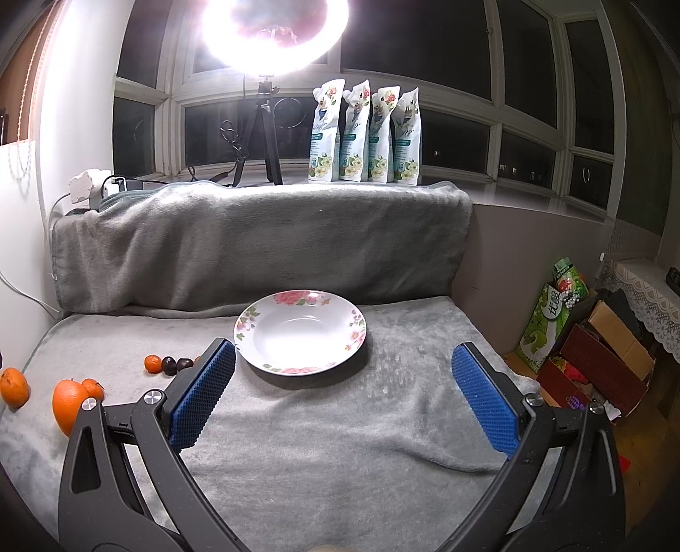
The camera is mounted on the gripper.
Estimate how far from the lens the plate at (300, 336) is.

14.3 in

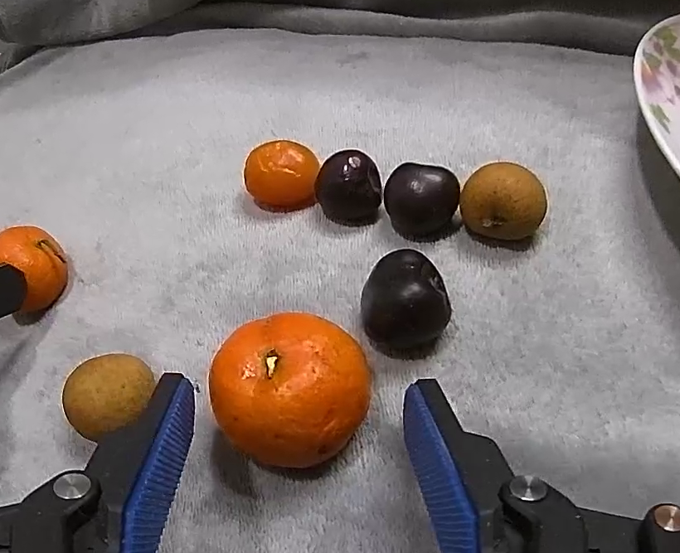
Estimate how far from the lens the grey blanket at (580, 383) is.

5.0 in

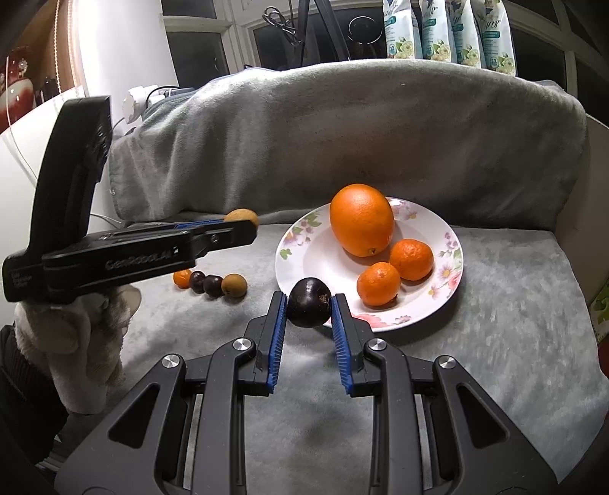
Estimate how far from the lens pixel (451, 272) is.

6.8 in

